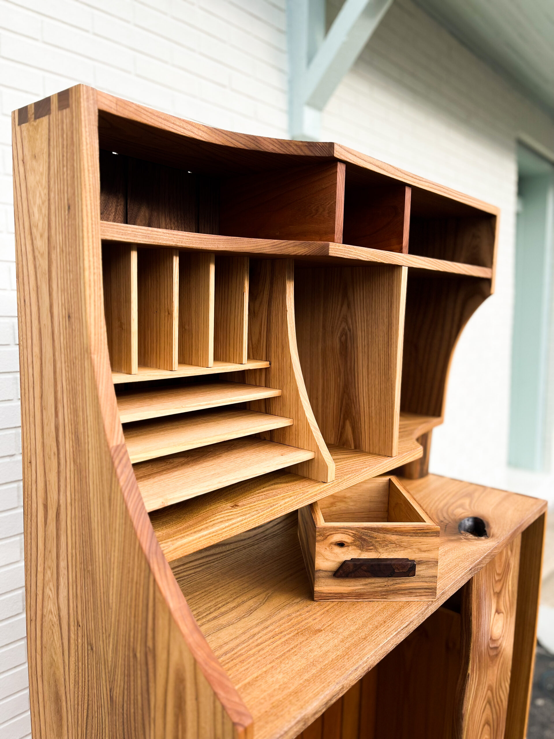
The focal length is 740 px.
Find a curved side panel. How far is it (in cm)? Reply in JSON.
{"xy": [283, 363], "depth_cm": 113.3}
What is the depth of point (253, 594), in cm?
114.7
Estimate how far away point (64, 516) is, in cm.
95.1
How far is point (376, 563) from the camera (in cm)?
112.9
